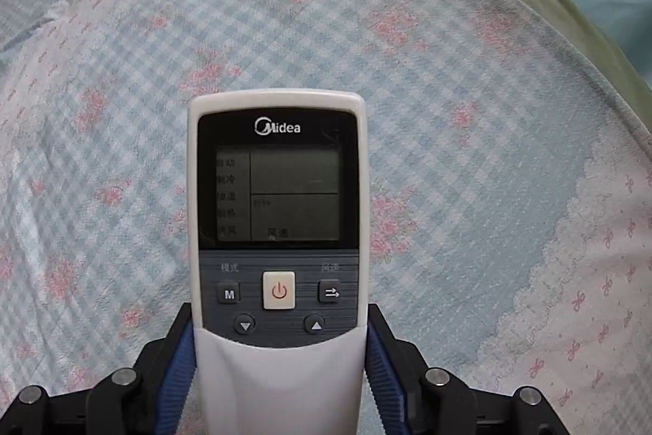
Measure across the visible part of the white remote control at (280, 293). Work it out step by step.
True size ≈ 5.4 cm
Endpoints: (191, 293), (367, 293)
Apparent size = 367 - 191 = 176 px
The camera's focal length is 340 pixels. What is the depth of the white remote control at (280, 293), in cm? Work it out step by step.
Distance from the camera = focal length * true size / apparent size = 340 * 5.4 / 176 = 10.4 cm
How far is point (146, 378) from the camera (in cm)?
7.9
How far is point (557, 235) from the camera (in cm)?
18.1
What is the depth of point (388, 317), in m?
0.20
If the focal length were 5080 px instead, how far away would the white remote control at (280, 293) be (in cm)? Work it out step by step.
Distance from the camera = focal length * true size / apparent size = 5080 * 5.4 / 176 = 155.9 cm
